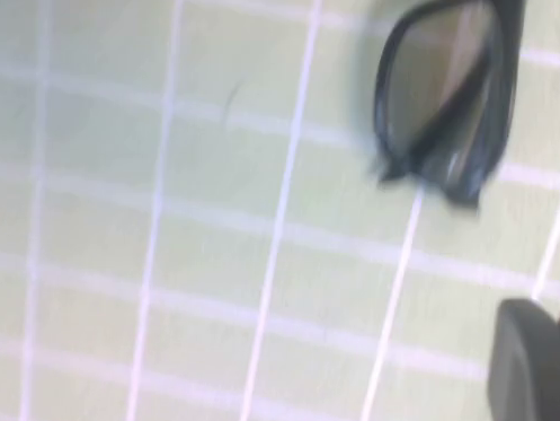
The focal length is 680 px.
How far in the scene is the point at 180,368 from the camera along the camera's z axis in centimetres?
28.8

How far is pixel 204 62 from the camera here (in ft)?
0.81

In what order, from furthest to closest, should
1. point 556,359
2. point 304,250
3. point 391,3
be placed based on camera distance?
point 304,250 → point 391,3 → point 556,359

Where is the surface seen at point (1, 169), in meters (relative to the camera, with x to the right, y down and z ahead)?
(-0.109, -0.016, 0.273)

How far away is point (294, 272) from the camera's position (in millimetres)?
265

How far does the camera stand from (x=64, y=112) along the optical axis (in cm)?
25.9

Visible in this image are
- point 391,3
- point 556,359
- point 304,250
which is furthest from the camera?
point 304,250

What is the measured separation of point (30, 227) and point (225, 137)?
9.2 centimetres

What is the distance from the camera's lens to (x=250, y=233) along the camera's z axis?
0.26 m

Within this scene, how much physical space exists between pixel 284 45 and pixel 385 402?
14.4 cm

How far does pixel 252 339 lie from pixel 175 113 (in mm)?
95

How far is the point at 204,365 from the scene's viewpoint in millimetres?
285

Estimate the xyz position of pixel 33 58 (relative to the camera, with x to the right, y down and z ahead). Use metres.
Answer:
(-0.090, -0.055, 0.255)

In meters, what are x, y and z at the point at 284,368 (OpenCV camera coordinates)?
(0.002, 0.065, 0.278)

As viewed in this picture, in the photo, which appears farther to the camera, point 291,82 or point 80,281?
point 80,281

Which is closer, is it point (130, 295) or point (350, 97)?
point (350, 97)

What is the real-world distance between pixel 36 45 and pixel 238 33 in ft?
0.24

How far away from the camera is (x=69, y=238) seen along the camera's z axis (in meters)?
0.28

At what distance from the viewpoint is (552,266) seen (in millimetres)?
244

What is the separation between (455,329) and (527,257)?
38 millimetres

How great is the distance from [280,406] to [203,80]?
136 millimetres

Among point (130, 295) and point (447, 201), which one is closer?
point (447, 201)

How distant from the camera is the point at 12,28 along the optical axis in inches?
9.96
